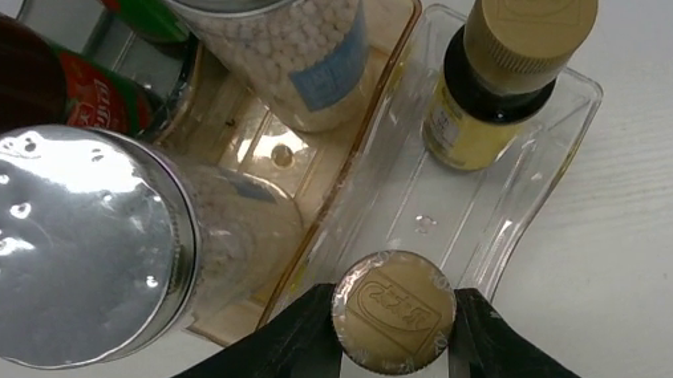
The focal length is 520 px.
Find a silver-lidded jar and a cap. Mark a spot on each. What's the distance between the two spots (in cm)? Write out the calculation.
Silver-lidded jar: pixel (121, 243), depth ≈ 11.5 cm
Cap: pixel (393, 300), depth ≈ 11.8 cm
Difference in the image plane ≈ 6.2 cm
Depth difference = 11.8 - 11.5 = 0.3 cm
Distance = √(difference in the image plane² + depth difference²) = √(6.2² + 0.3²) = 6.2 cm
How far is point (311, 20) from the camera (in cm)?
14.7
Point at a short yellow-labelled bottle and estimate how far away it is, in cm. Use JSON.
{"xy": [534, 11], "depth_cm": 11.9}
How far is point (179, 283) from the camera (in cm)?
12.1
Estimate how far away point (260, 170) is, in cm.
26.7
